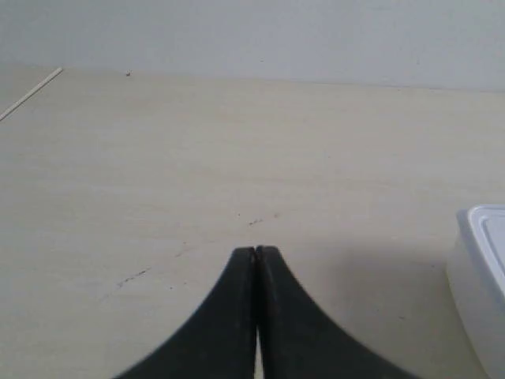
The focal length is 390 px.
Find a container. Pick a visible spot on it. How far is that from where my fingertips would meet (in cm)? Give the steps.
Where the fingertips would meet: pixel (256, 275), depth ≈ 12.0 cm
Container: pixel (481, 276), depth ≈ 26.2 cm
Forward = object depth - fingertip depth = 26.2 - 12.0 = 14.2 cm
Right of the fingertips ≈ 15.2 cm
Down from the fingertips ≈ 3.8 cm
Distance = √(forward² + right² + down²) = √(14.2² + 15.2² + 3.8²) = 21.1 cm
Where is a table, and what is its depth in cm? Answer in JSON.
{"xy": [198, 158], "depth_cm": 47.2}
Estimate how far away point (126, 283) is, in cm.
31.9
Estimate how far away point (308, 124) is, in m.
0.550
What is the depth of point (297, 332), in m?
0.072
